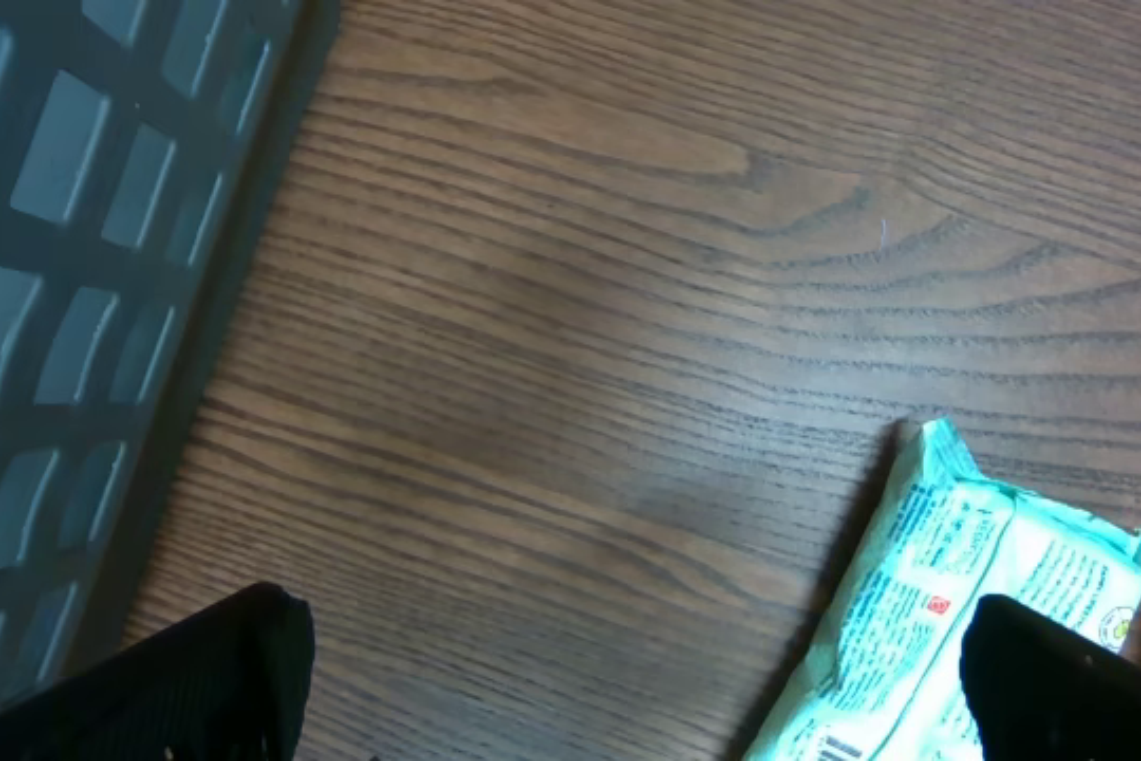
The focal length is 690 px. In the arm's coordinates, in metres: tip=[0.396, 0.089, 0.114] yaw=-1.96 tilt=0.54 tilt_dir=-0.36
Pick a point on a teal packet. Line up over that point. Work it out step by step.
Teal packet: at (968, 537)
Going straight down, the gripper lands at: (631, 523)
Error right in the image ~ 0.090 m
Error up in the image ~ 0.001 m
Image right, in the arm's axes = (cos(yaw), sin(yaw)) = (cos(-1.96), sin(-1.96)) = (-0.379, -0.925)
Image up, in the arm's axes = (-sin(yaw), cos(yaw)) = (0.925, -0.379)
Move = error right * image right + error up * image up = 0.090 * (-0.379, -0.925) + 0.001 * (0.925, -0.379) = (-0.033, -0.084) m
Target = tip + move = (0.396, 0.089) + (-0.033, -0.084) = (0.363, 0.005) m
Length of the move = sqrt((-0.033)**2 + (-0.084)**2) = 0.090 m
Lined up to begin with (within 0.02 m)? 0.090 >= 0.02, so no
